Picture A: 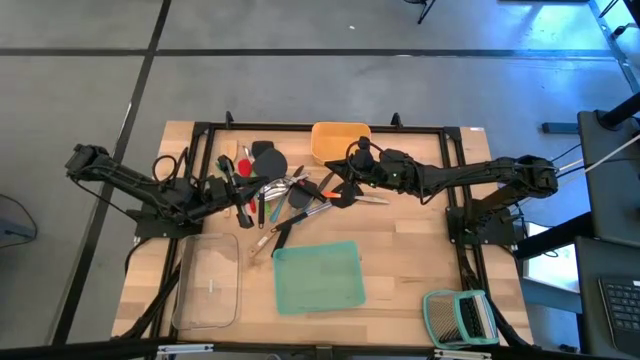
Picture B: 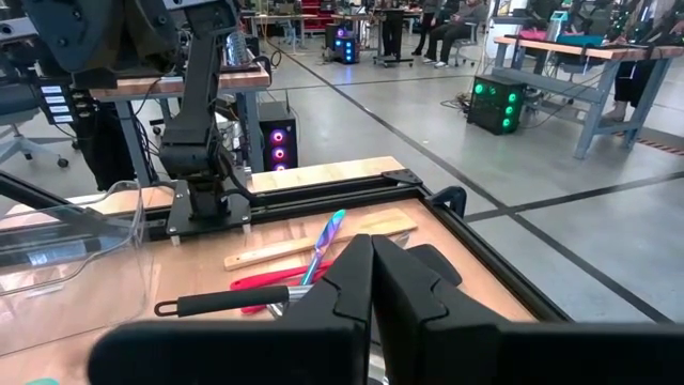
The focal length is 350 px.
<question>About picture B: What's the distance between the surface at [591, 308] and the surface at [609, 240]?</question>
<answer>63 centimeters</answer>
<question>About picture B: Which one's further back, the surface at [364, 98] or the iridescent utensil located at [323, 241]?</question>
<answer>the surface at [364, 98]</answer>
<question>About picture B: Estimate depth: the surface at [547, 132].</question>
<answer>344 centimeters</answer>
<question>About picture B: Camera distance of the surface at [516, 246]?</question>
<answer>188 centimeters</answer>
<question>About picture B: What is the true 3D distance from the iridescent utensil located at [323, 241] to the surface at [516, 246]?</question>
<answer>170 centimeters</answer>
